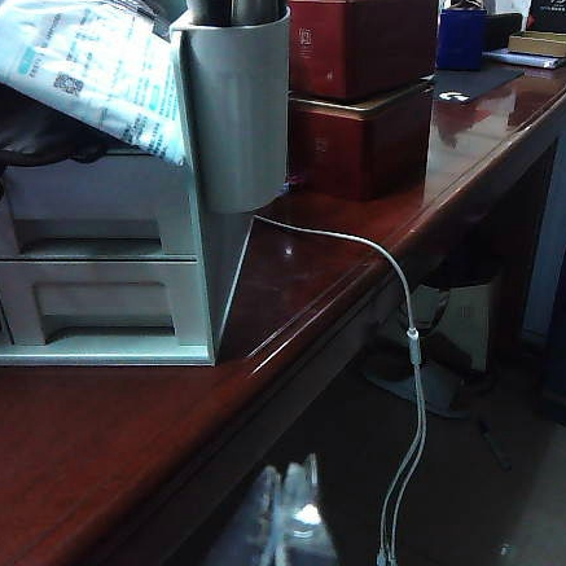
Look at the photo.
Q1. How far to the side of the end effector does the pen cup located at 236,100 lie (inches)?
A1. Left: 1.7in.

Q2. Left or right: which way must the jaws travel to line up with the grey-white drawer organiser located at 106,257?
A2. Left.

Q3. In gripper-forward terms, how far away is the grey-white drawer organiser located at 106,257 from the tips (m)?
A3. 0.214m.

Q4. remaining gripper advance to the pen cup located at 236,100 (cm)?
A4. 22.4cm.

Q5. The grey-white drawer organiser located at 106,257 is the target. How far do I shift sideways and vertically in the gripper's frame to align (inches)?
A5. Left: 4.8in and down: 3.6in.

